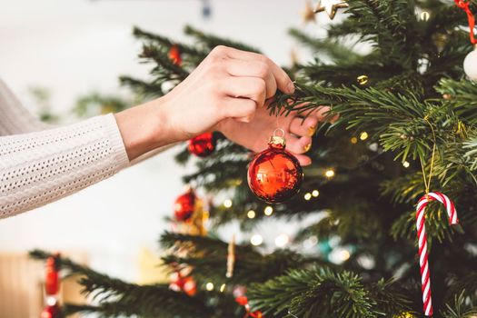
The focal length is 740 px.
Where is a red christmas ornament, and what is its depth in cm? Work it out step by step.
Position in the image: (274, 173)
Edges: (273, 203), (275, 131)
Size in pixels = √((275 - 273)² + (203 - 131)²) = 72 px
True size ≈ 6.8 cm
Depth = focal length × true size / size in pixels = 740 × 6.8 / 72 = 69.9 cm
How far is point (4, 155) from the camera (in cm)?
71.8
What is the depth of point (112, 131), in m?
0.74
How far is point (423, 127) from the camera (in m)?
0.63
